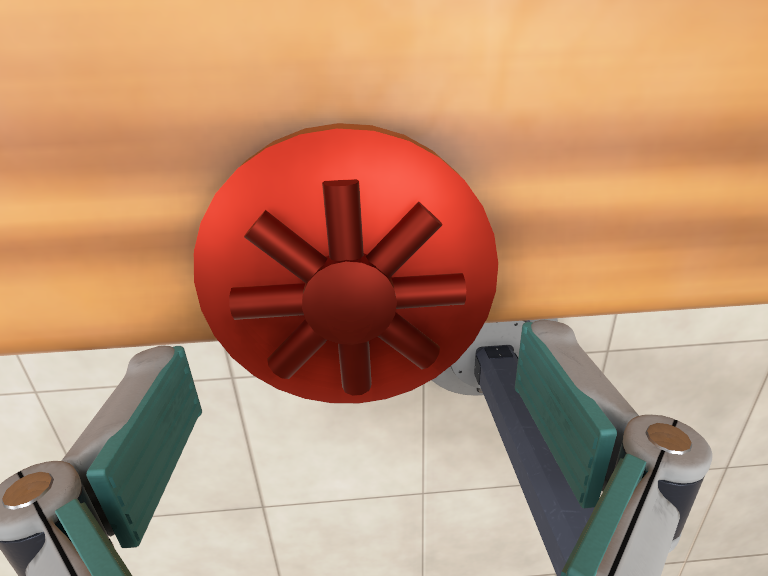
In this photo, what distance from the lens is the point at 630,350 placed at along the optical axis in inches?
47.85

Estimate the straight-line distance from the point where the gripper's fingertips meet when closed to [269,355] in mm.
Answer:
33

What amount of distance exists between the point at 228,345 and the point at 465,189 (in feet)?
0.299

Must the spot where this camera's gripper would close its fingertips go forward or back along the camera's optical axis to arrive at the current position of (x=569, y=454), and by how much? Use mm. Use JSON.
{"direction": "back", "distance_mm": 29}

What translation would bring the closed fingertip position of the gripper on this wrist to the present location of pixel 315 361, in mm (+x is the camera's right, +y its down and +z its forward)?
(-15, 1, 16)

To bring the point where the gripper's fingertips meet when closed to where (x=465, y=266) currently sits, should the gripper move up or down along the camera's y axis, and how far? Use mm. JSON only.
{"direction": "up", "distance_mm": 30}

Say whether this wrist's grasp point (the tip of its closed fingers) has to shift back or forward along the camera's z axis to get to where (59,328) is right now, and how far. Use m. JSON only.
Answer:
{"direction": "forward", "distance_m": 0.021}

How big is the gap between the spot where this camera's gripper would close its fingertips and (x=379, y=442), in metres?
1.245

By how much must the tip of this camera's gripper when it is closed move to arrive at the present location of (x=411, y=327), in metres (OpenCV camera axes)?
(0.016, -0.011, 0.009)

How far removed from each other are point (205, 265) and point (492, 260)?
8.8 centimetres

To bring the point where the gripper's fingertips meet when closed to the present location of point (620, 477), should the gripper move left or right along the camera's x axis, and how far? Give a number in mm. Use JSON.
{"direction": "right", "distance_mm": 51}

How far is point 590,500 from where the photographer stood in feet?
0.331

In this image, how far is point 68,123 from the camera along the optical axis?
12.7 centimetres

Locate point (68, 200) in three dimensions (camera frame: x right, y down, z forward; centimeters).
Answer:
(-9.6, -2.7, 13.6)

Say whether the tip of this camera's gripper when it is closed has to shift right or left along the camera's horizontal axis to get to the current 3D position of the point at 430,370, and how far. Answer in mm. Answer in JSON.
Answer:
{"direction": "right", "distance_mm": 24}

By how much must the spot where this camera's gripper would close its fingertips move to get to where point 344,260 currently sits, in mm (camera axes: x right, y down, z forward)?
(-4, -31, -8)

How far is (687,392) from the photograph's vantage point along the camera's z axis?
1.299 metres

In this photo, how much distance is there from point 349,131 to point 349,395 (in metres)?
0.090

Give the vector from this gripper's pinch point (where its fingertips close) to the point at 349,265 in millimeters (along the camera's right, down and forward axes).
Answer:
(-2, -30, -8)

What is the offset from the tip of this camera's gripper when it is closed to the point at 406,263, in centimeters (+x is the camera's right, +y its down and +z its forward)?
(1.5, -3.1, 0.2)
